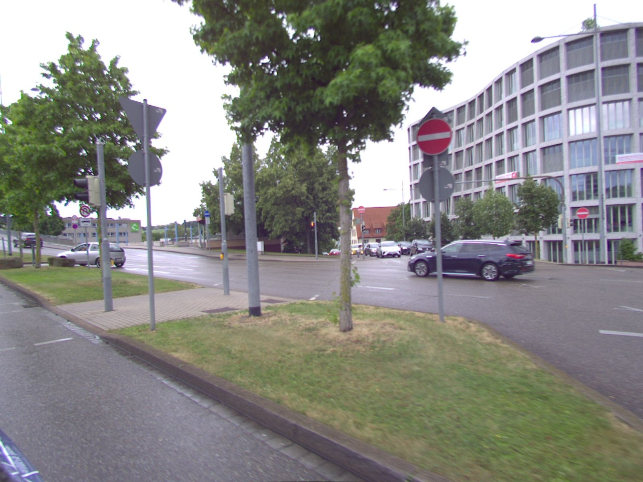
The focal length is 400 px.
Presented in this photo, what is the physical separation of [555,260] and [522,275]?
1127mm

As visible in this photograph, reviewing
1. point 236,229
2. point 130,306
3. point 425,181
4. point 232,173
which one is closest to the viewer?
point 130,306

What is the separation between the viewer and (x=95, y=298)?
1071 cm

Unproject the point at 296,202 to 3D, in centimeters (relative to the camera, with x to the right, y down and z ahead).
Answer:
(-230, -339, 3605)

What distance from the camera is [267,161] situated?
38.1 metres

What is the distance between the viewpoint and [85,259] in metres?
22.2

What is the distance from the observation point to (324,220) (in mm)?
35133

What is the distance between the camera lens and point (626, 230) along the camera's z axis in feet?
142

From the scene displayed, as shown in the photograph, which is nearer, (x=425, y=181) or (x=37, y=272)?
(x=37, y=272)

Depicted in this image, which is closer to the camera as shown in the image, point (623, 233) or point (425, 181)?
point (623, 233)

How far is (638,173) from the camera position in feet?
140

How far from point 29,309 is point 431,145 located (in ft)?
31.6

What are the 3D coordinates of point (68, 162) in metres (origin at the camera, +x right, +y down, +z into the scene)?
(-8.03, -2.41, 12.56)

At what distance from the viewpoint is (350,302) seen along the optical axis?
8.99 metres

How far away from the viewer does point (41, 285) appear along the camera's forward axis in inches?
520

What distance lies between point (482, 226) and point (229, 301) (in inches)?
1329

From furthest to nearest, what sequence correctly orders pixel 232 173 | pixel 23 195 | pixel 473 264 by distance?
pixel 232 173 → pixel 23 195 → pixel 473 264

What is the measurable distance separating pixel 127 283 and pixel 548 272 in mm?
14062

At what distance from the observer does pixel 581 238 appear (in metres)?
44.9

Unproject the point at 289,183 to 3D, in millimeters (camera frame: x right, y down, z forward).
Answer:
(-2626, -4483, 32133)

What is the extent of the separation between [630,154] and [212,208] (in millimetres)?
43450

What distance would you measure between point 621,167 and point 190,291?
47.8m

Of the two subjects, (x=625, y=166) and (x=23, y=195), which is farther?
(x=625, y=166)
